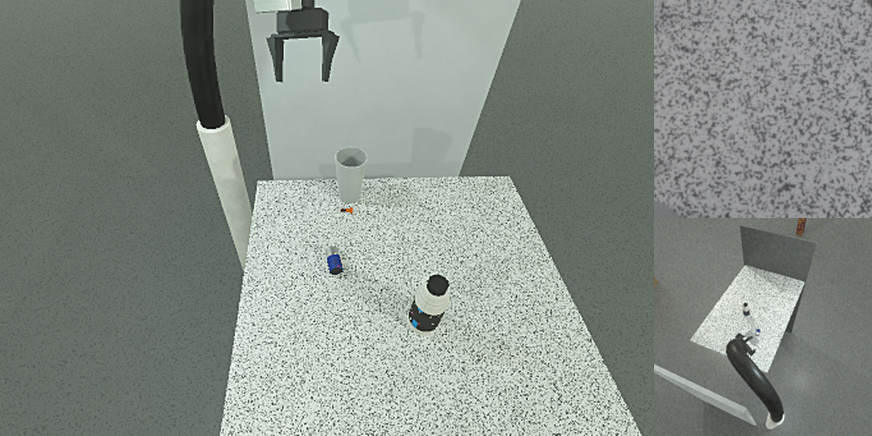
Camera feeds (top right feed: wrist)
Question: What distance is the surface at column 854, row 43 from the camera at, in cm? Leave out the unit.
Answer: 38.5

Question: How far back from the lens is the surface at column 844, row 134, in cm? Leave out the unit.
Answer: 37.3

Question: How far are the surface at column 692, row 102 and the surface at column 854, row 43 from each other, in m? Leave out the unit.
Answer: 0.126

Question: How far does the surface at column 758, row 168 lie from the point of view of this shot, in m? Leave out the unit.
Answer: 0.377

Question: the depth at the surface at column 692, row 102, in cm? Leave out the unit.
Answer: 39.3

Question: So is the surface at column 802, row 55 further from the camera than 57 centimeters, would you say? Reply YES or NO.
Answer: NO.

